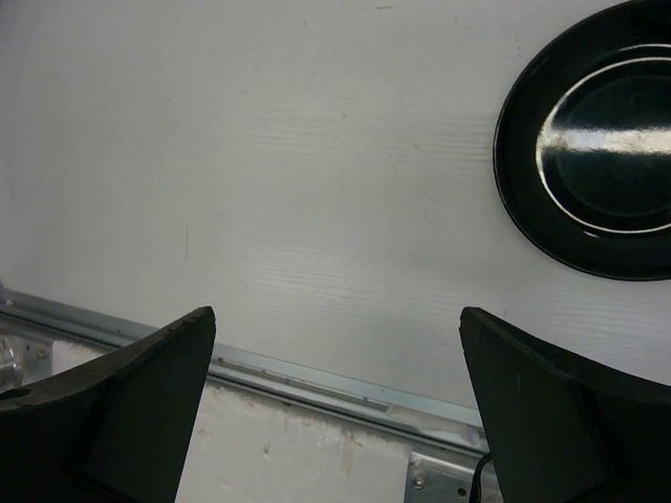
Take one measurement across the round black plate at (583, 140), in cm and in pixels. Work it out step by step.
Actual span: about 13.7 cm
Edges: (582, 22), (582, 269)
Span in the image = 269 - 22 = 247 px
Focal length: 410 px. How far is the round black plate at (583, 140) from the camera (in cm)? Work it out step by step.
Distance = focal length * actual span / span in the image = 410 * 13.7 / 247 = 22.7 cm
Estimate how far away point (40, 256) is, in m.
0.456
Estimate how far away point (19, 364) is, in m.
0.472
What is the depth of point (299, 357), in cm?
33.5
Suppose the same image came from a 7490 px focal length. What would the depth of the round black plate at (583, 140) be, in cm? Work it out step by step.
Distance = focal length * actual span / span in the image = 7490 * 13.7 / 247 = 415.4 cm
